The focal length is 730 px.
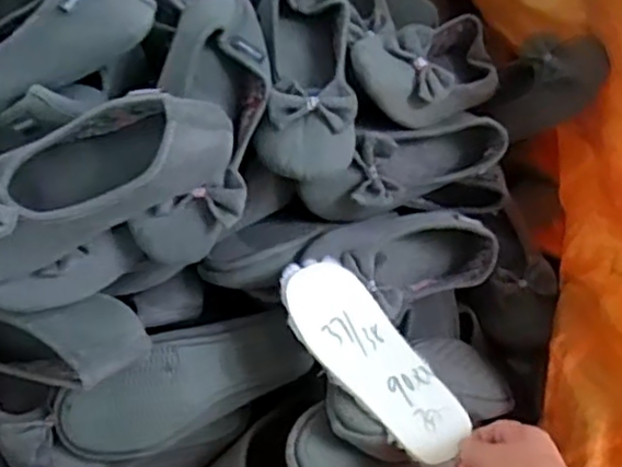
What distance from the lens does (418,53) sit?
0.699 metres

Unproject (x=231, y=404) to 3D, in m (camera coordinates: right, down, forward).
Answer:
(-0.071, 0.153, 0.651)

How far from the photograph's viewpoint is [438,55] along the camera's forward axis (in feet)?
2.719

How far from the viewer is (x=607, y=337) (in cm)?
70.0

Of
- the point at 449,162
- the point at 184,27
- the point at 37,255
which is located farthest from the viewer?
the point at 449,162

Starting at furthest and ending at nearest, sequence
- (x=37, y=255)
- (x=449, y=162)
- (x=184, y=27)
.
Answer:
1. (x=449, y=162)
2. (x=184, y=27)
3. (x=37, y=255)

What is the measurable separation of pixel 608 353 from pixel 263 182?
36.4 cm

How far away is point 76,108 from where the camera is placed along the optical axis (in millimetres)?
585

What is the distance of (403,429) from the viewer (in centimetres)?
57.9

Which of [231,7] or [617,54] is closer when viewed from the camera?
[231,7]

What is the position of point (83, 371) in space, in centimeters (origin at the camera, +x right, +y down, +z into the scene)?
(-17.3, 10.5, 55.9)

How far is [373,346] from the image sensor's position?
0.621 metres

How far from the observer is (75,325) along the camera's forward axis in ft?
1.921

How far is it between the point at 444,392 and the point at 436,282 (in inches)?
6.76

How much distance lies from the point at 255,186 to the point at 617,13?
0.417m

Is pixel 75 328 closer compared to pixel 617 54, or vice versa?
pixel 75 328

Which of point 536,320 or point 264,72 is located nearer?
point 264,72

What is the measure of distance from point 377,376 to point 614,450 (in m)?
0.221

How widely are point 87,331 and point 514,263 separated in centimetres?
47.3

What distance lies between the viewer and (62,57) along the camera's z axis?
61.1 cm

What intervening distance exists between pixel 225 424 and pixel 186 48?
1.106ft

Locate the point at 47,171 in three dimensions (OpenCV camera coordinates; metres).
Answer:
(-0.206, -0.049, 0.578)

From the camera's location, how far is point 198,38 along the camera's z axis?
0.595 metres
